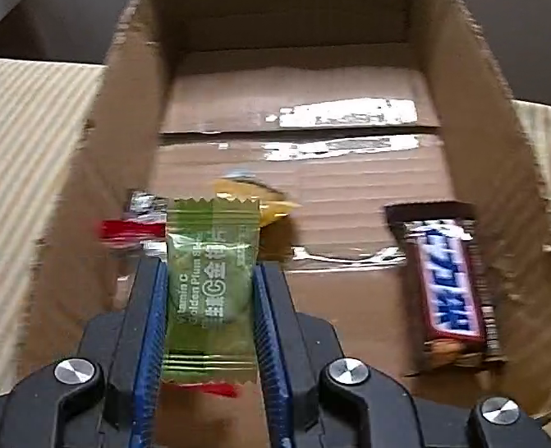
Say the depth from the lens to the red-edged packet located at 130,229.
202mm
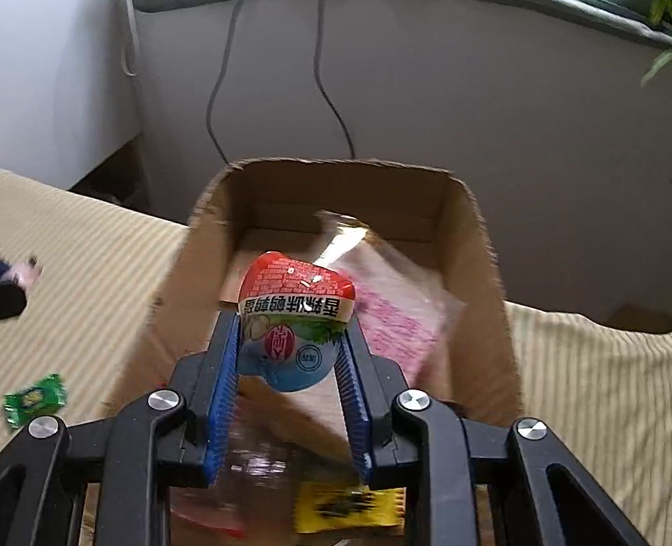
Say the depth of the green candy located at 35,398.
192mm
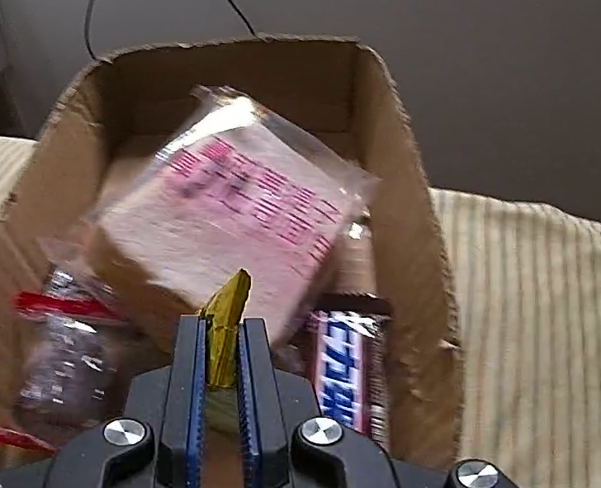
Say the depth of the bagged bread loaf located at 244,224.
196mm
